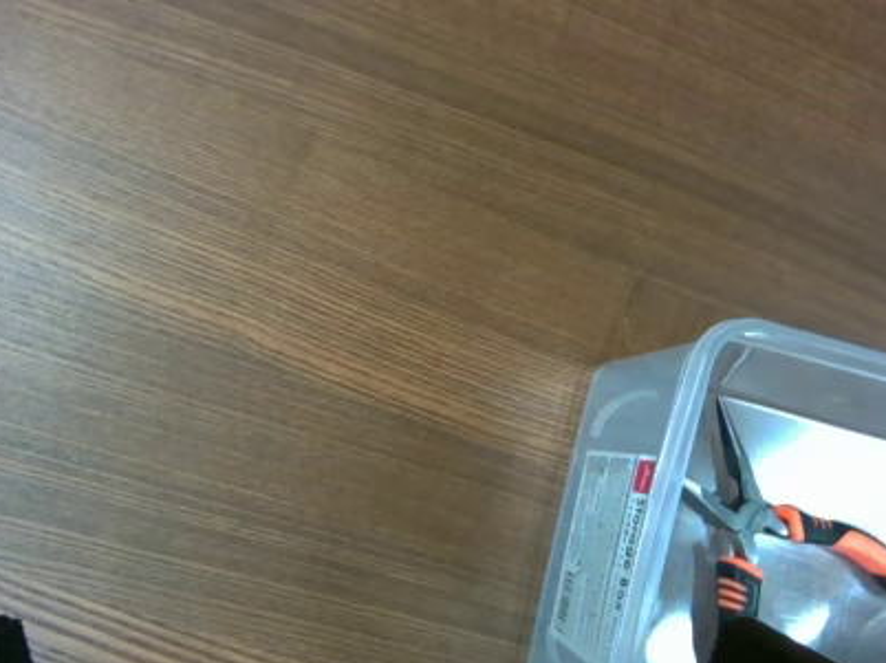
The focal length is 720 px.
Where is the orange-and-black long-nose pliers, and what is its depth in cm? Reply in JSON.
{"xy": [743, 516], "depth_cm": 33.5}
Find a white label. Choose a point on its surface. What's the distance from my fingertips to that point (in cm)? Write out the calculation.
Where the fingertips would meet: at (369, 652), depth: about 9.5 cm
White label: at (618, 474), depth: about 27.6 cm
Forward = object depth - fingertip depth = 27.6 - 9.5 = 18.1 cm
Right of the fingertips: about 9.4 cm
Down from the fingertips: about -0.5 cm
Straight-line distance = sqrt(forward^2 + right^2 + down^2) = sqrt(18.1^2 + 9.4^2 + (-0.5)^2) = 20.4 cm
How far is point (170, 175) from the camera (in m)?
0.304
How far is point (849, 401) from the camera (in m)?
0.352
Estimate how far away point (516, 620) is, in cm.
33.1
